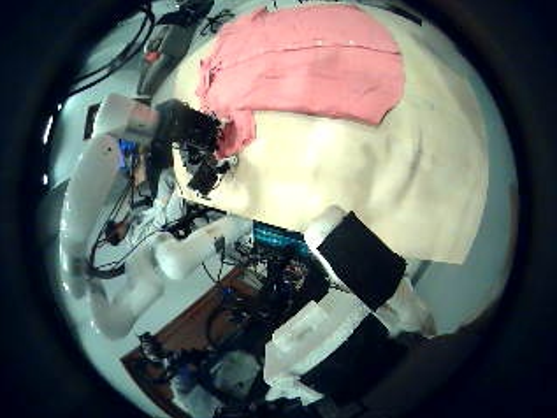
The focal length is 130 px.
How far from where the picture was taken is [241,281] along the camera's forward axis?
5.175 ft

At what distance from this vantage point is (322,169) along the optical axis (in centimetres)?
27.6

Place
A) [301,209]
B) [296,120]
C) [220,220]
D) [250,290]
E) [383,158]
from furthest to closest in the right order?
1. [250,290]
2. [220,220]
3. [301,209]
4. [296,120]
5. [383,158]

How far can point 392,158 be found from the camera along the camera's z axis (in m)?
0.200

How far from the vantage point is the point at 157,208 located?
1039 mm

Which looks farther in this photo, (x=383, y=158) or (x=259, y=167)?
(x=259, y=167)

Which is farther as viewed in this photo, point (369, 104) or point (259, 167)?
point (259, 167)

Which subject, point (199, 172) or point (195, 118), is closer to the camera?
point (195, 118)

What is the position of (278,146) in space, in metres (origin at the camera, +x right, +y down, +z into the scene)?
(0.001, -0.151, 0.302)

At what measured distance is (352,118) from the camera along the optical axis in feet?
0.668

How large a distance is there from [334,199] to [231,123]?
34.9cm

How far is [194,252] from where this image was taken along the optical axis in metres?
0.307

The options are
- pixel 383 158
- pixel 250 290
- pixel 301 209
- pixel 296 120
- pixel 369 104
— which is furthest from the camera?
pixel 250 290

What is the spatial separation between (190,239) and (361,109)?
0.503 metres

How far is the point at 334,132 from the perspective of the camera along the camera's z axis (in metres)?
0.237

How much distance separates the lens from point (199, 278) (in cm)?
147.3

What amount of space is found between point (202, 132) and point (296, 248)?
0.429 m

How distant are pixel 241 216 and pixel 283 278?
392mm

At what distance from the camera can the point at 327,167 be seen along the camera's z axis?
0.883 ft

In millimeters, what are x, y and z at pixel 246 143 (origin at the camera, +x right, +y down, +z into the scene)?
(-87, -181, 335)

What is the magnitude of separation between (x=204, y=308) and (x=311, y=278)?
1481mm

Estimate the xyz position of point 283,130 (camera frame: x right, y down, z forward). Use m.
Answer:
(0.013, -0.183, 0.282)

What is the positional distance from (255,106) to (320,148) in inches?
7.60
